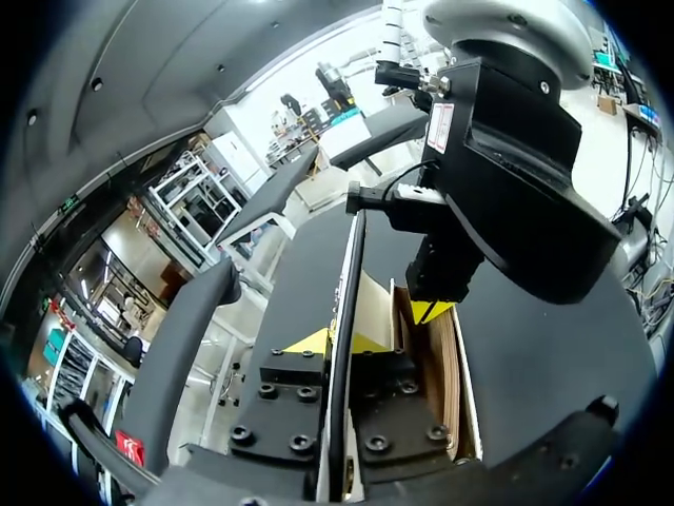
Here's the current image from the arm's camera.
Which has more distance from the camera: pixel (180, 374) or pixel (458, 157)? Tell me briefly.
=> Pixel (180, 374), it's more distant.
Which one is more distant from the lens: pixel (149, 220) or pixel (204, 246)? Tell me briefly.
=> It's pixel (204, 246).
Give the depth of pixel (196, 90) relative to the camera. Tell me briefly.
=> The camera is 3.06 meters from pixel (196, 90).
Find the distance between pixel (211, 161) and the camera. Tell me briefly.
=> Estimated at 3.54 meters.
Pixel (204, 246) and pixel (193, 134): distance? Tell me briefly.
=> Around 3.10 meters.
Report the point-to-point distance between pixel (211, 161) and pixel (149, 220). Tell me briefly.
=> About 1.90 meters apart.
